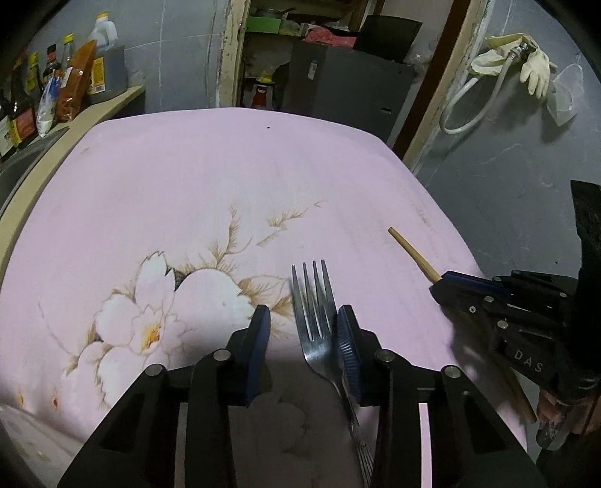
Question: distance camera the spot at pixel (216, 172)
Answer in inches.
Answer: That's 7.1in.

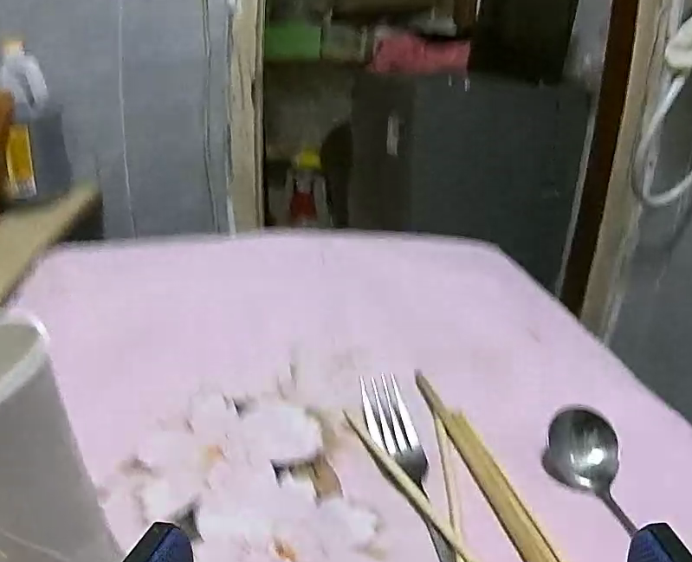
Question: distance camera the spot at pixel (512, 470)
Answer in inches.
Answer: That's 9.7in.

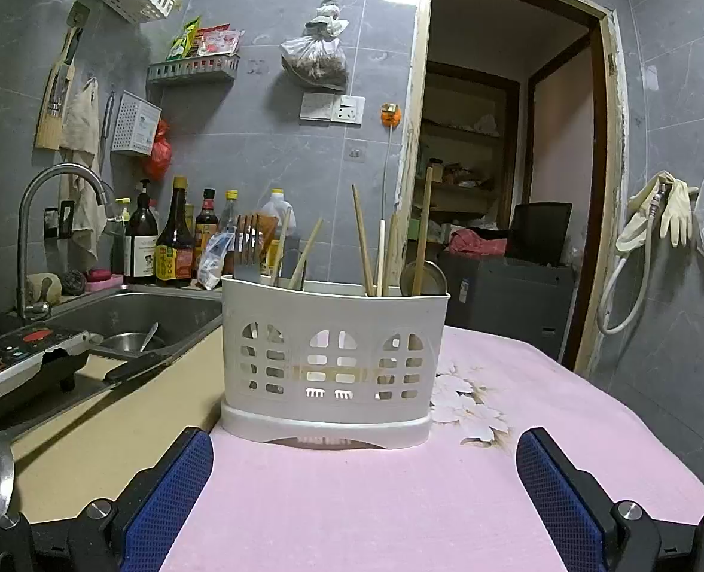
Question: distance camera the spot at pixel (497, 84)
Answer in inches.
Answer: That's 80.5in.

